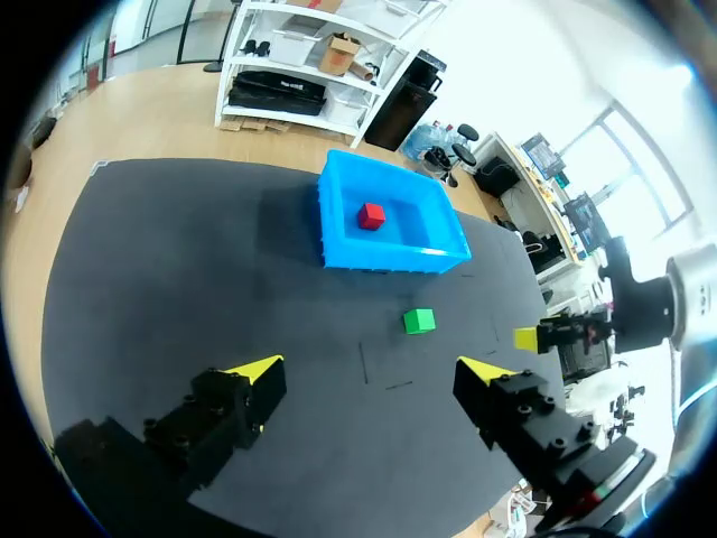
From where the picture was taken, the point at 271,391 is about 9.0 centimeters away.
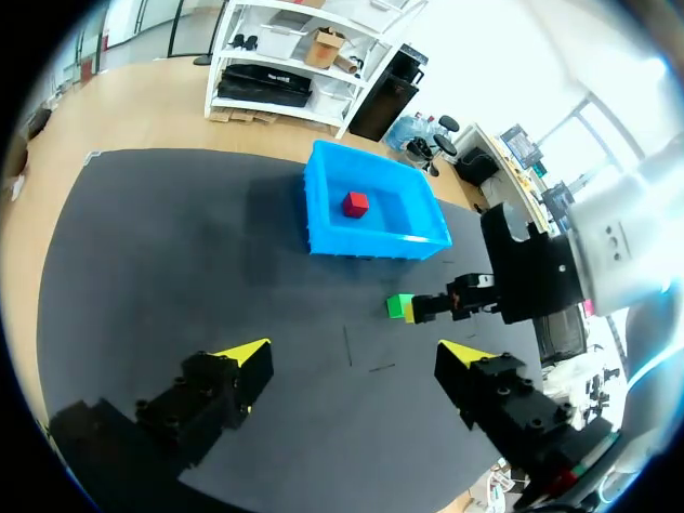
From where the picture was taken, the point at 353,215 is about 36.0 centimeters away.
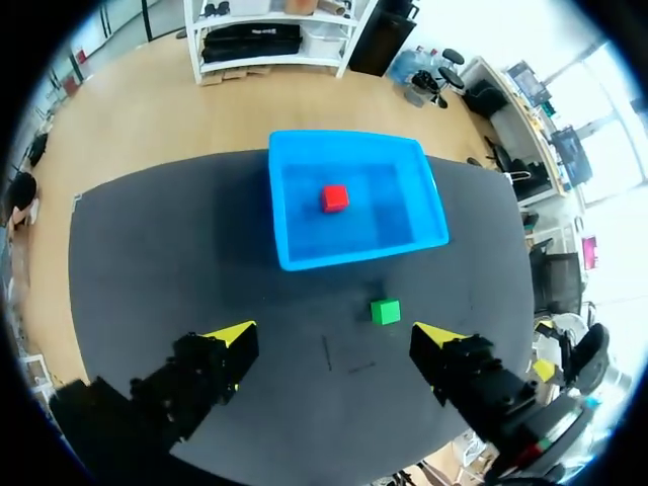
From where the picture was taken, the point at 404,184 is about 33.5 centimeters away.
